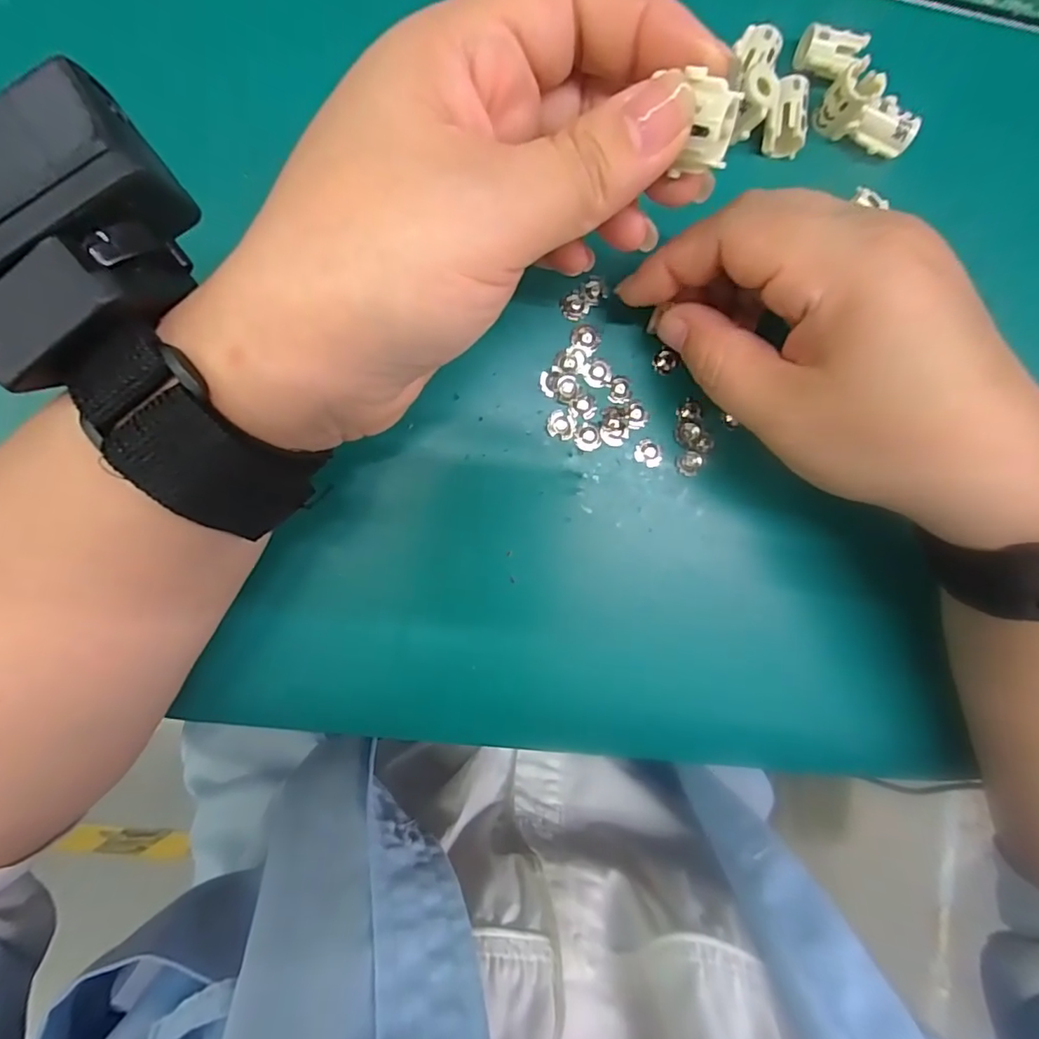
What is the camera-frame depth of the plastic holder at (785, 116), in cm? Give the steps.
Opposite edges: (794, 73), (780, 159)
True span across the line of sight: about 3.2 cm
Span in pixels = sqrt((794 - 780)^2 + (159 - 73)^2) = 87 px
Focal length: about 550 px
Depth = focal length * true span / span in pixels = 550 * 3.2 / 87 = 20.2 cm
